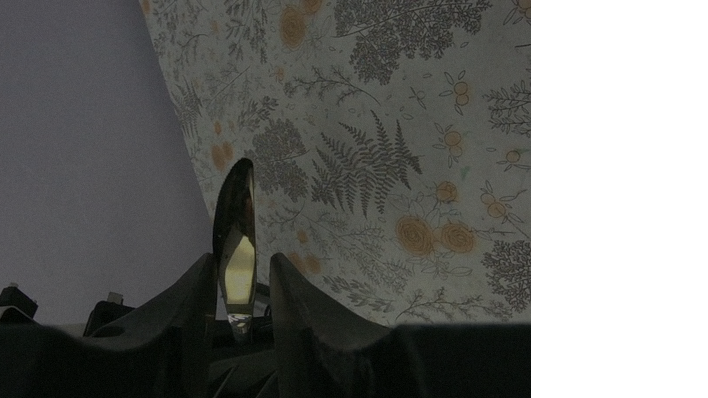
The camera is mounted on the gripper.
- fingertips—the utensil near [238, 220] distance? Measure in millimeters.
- 24 mm
